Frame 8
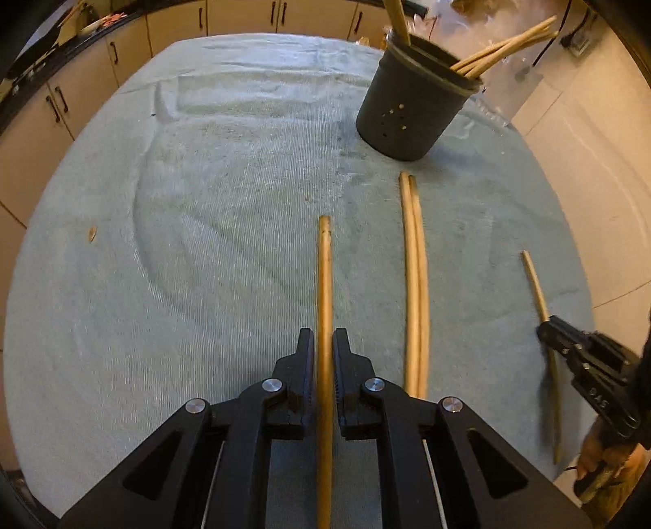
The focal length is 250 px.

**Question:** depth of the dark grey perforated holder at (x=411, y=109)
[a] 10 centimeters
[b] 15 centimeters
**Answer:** b

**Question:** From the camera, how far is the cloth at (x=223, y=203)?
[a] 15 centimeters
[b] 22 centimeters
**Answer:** a

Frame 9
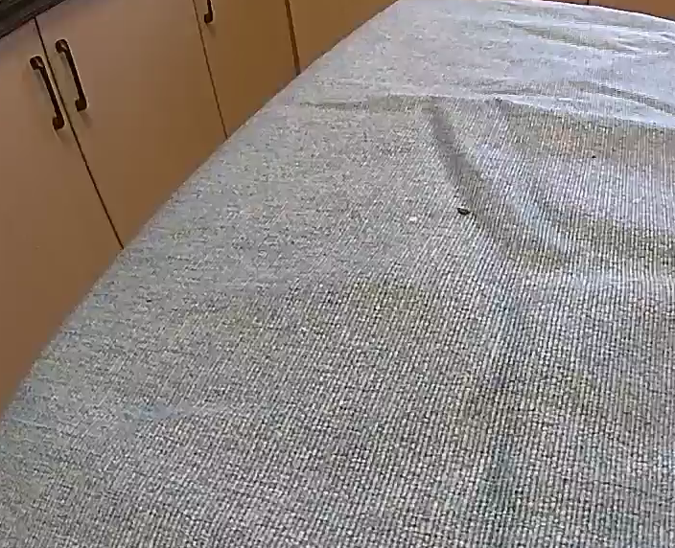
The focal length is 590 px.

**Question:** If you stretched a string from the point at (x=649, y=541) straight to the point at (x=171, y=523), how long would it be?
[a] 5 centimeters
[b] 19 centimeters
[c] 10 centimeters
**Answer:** c

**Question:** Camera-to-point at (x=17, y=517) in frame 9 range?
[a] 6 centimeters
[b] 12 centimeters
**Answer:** b

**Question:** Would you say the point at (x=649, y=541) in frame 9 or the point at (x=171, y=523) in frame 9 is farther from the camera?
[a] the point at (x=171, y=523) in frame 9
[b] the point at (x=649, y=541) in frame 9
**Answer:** a

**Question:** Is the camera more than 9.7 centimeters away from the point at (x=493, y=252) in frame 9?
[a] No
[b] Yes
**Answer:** b

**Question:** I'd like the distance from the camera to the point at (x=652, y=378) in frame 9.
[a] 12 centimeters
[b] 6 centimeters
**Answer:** a

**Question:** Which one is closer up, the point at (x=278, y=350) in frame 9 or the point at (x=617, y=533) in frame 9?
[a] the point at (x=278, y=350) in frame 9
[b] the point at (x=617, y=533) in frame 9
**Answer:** b

